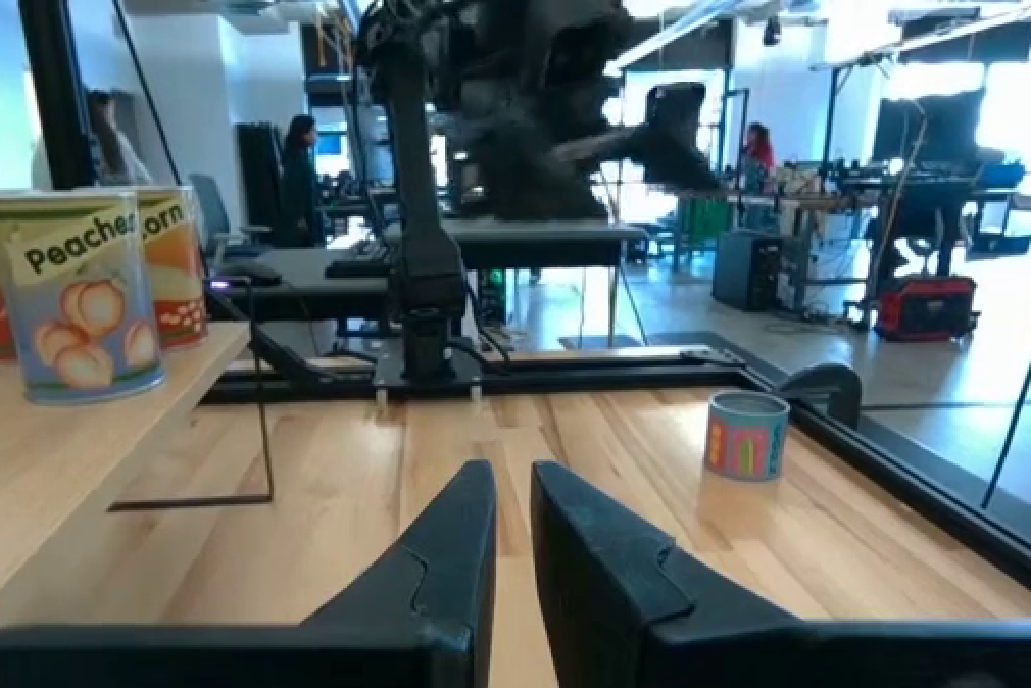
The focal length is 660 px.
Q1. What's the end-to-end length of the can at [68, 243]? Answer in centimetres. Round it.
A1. about 10 cm

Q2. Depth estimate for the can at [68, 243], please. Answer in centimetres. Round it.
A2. about 30 cm

